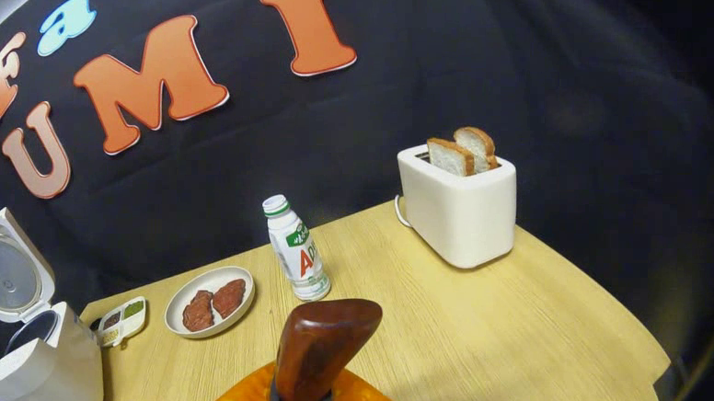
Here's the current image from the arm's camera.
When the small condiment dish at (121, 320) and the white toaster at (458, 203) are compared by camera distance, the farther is the small condiment dish.
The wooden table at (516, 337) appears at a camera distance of 0.28 meters.
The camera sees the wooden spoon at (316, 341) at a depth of 0.08 meters.
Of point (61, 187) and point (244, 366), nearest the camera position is point (244, 366).
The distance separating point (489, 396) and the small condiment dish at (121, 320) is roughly 0.74 meters.
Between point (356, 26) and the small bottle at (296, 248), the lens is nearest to the small bottle at (296, 248).
